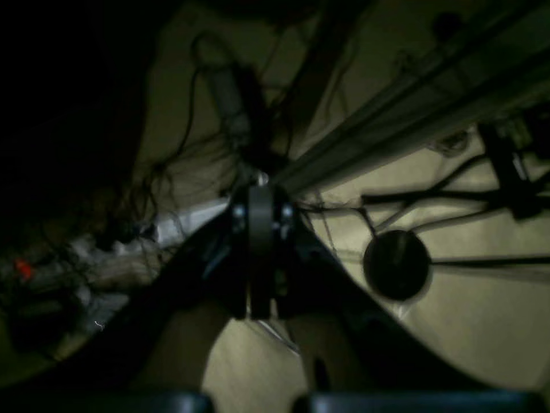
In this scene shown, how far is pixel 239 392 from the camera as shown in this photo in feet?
2.519

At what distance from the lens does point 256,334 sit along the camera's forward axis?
0.784m

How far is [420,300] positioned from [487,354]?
27.5 centimetres

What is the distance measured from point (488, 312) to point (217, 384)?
2.726ft

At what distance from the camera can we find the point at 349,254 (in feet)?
2.826

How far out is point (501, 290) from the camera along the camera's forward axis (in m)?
0.995

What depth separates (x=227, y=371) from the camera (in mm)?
764

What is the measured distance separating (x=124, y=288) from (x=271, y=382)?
1.444 feet

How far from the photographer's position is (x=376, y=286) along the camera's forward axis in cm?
87.5

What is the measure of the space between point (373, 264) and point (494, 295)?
0.426 m

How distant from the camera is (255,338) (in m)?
0.784

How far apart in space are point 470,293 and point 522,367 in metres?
0.290

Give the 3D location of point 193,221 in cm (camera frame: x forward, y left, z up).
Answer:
(68.6, 18.3, -3.3)

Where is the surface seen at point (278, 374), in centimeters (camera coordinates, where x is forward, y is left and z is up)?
(79.2, -0.7, -42.9)

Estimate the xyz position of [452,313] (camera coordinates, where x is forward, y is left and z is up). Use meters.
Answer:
(0.949, -0.524, -0.317)

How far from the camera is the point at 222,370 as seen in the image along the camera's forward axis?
762 mm

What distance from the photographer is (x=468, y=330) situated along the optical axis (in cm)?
95.5

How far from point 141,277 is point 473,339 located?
0.961 meters
